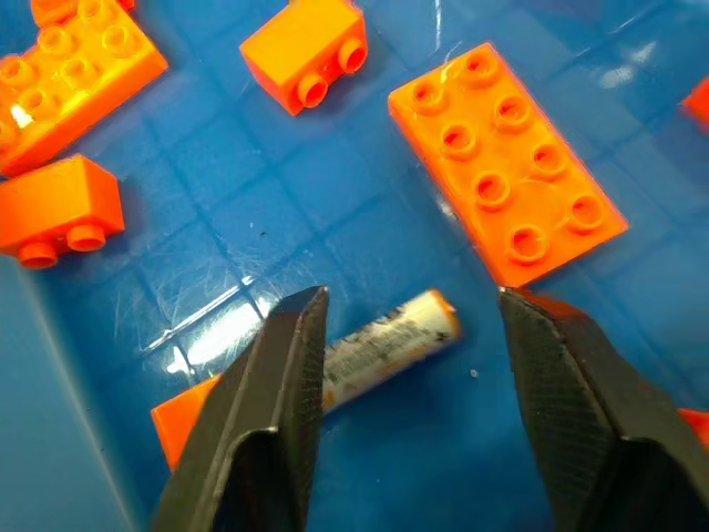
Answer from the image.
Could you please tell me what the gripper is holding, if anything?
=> The gripper does not appear to be holding anything.
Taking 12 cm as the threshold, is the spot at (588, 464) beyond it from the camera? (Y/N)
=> N
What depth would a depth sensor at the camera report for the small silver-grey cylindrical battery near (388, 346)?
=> 11 cm
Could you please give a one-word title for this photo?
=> Bricks
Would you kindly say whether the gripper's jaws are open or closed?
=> The gripper's jaws are open.
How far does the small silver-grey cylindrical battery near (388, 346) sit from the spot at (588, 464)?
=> 5 cm
